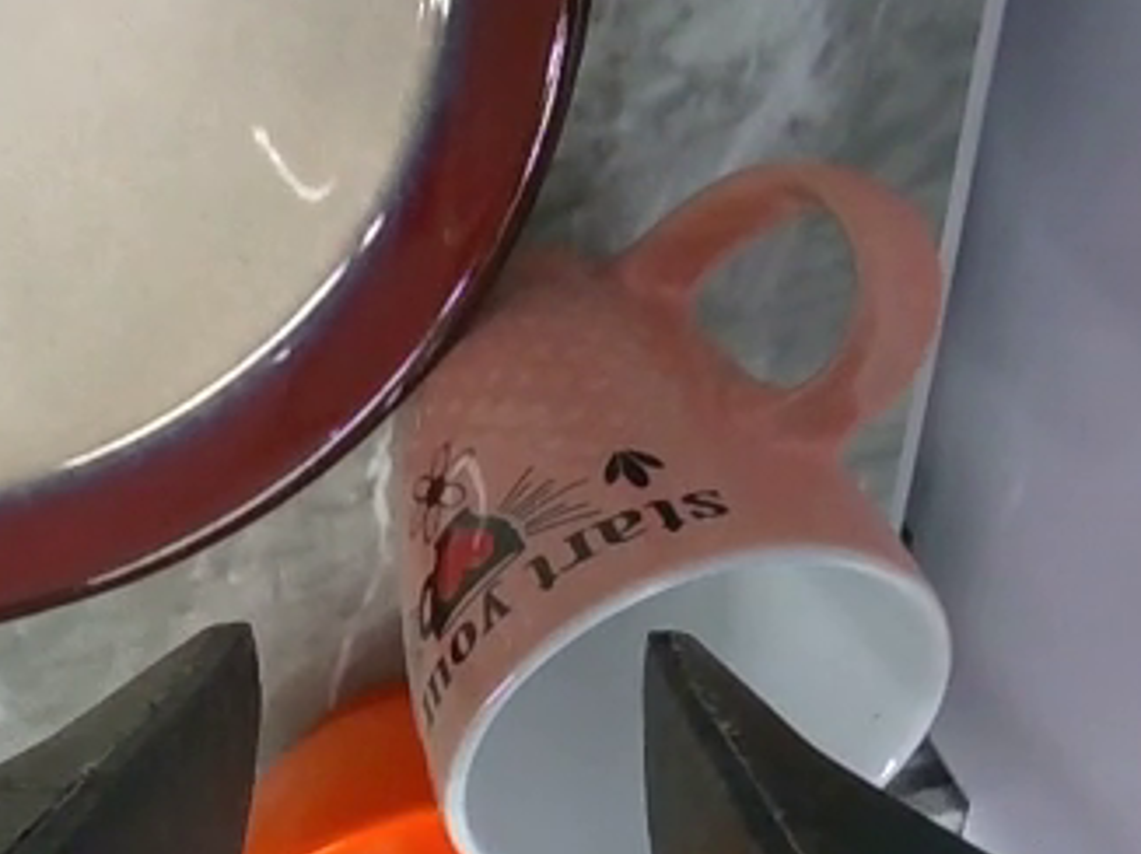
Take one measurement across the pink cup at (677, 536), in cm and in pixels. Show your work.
Real size ≈ 6.3 cm
Edges: (409, 544), (891, 531)
Size in pixels = √((891 − 409)² + (544 − 531)²) = 482 px
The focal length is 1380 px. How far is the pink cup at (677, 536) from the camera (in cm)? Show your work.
Depth = focal length × real size / size in pixels = 1380 × 6.3 / 482 = 18.0 cm
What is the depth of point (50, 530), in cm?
21.8
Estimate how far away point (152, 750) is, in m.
0.106
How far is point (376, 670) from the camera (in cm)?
28.5
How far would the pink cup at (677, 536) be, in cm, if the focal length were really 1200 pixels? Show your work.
Depth = focal length × real size / size in pixels = 1200 × 6.3 / 482 = 15.7 cm
